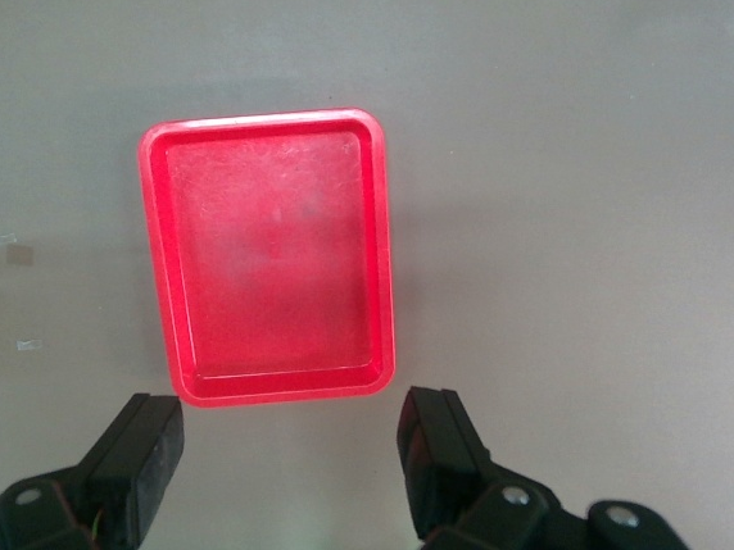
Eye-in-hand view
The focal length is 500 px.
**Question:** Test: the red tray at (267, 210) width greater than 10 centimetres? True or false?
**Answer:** true

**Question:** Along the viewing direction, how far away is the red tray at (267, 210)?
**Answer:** 22.5 inches

